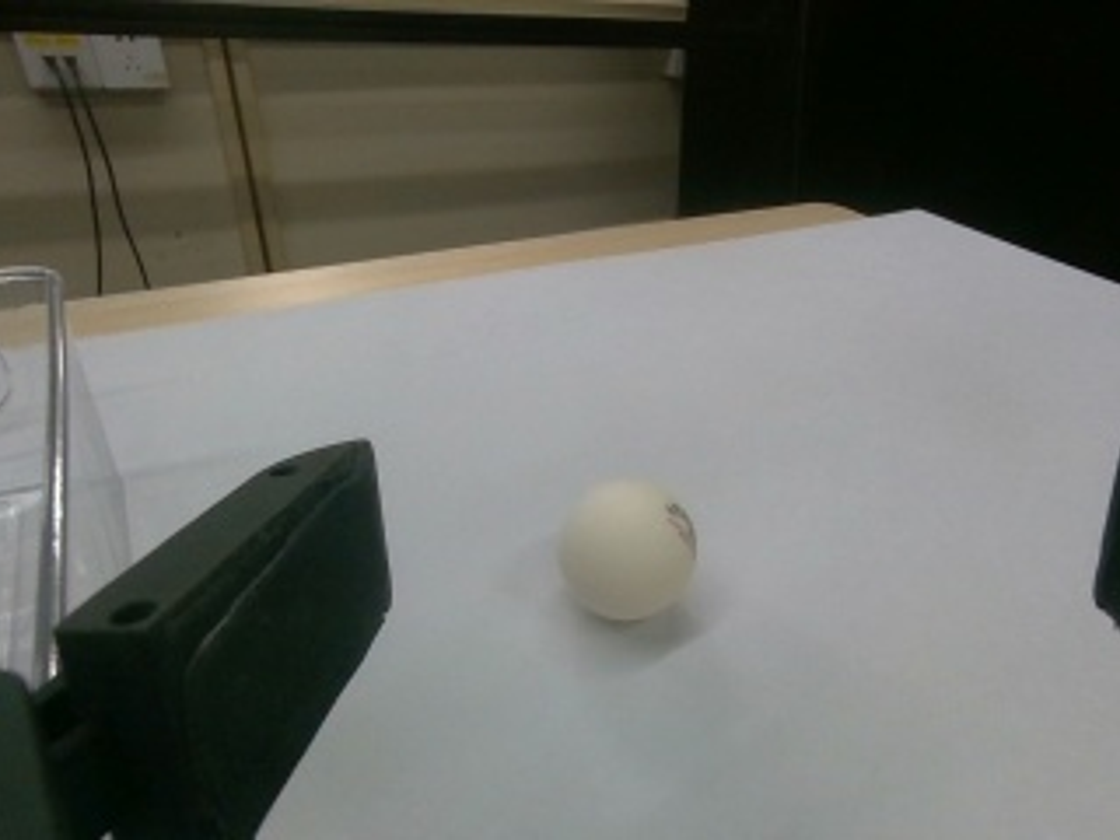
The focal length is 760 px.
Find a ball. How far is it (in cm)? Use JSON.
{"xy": [624, 547], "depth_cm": 20.4}
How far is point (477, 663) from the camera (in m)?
0.208
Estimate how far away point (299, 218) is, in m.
1.391
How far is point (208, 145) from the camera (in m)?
1.250
